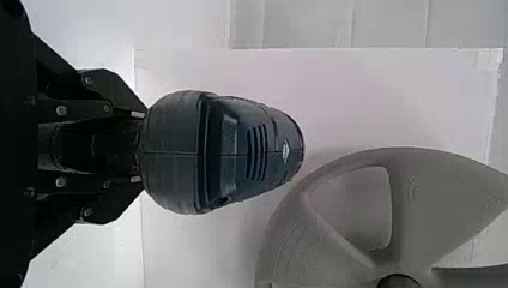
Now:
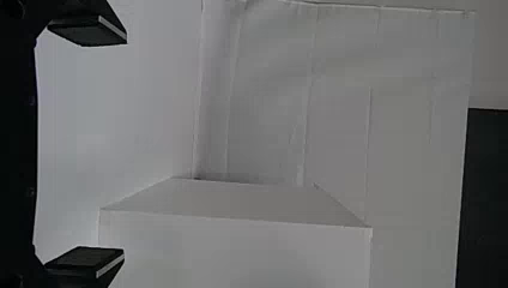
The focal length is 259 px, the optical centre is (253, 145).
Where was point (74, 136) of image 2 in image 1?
out of view
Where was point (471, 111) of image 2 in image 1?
out of view
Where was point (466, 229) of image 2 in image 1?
out of view
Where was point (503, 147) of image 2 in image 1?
out of view
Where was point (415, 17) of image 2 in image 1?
out of view
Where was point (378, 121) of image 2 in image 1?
[438, 24]
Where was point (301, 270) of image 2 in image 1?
[398, 112]
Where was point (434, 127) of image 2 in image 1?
out of view
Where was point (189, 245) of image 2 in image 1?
[249, 86]
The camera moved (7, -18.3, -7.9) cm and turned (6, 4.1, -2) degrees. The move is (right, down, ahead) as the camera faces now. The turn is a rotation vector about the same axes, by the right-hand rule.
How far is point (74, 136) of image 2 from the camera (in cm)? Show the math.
In image 1: out of view, so can't triangulate
Estimated depth ≈ 32.7 cm
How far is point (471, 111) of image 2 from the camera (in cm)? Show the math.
In image 1: out of view, so can't triangulate
Estimated depth ≈ 98.8 cm
